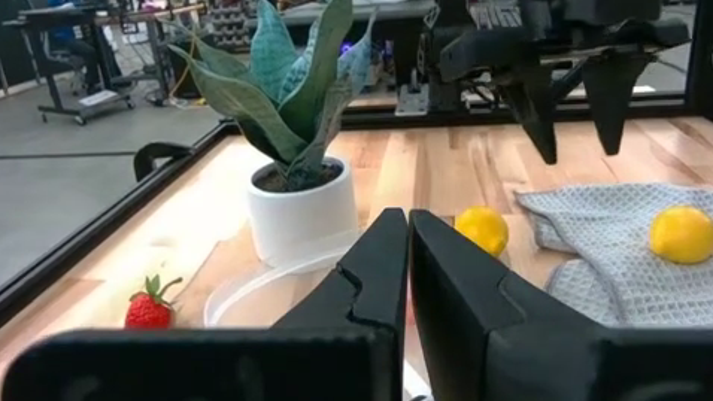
Compared with the potted plant, which side is the lemon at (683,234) on in the image, left or right?
A. left
B. right
B. right

From the lemon, is the potted plant down or up in the frame?
A. up
B. down
A. up

